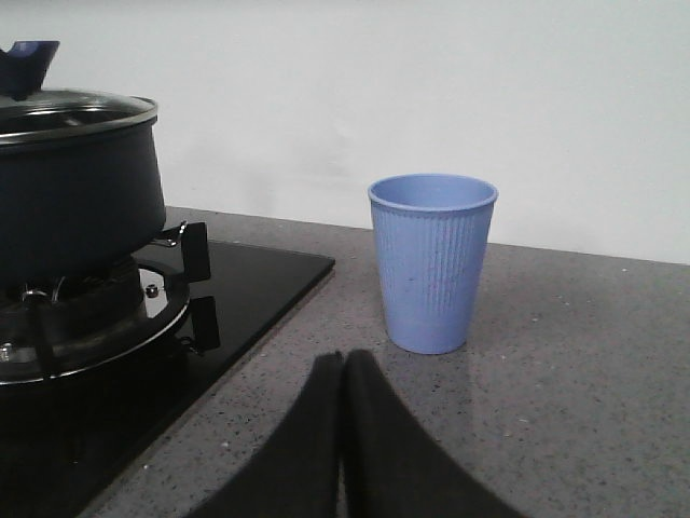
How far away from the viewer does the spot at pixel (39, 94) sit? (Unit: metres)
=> 0.355
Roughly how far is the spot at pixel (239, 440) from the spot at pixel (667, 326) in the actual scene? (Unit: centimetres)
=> 30.7
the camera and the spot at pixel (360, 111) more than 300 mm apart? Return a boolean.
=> true
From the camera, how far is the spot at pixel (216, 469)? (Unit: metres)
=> 0.265
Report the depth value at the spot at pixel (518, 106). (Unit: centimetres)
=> 48.7
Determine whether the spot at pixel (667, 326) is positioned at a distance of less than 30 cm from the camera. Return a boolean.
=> false
